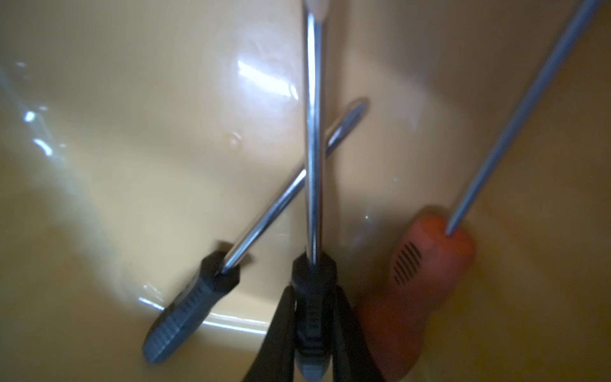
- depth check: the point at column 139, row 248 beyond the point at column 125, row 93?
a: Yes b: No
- a
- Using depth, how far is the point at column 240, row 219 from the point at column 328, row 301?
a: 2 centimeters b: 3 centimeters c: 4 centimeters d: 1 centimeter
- c
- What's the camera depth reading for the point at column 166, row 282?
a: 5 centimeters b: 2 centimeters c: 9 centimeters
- c
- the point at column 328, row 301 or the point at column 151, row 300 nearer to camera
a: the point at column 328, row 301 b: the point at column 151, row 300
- a
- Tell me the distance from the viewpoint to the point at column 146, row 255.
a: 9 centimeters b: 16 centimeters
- a
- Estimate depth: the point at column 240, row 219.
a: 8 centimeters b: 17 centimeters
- a
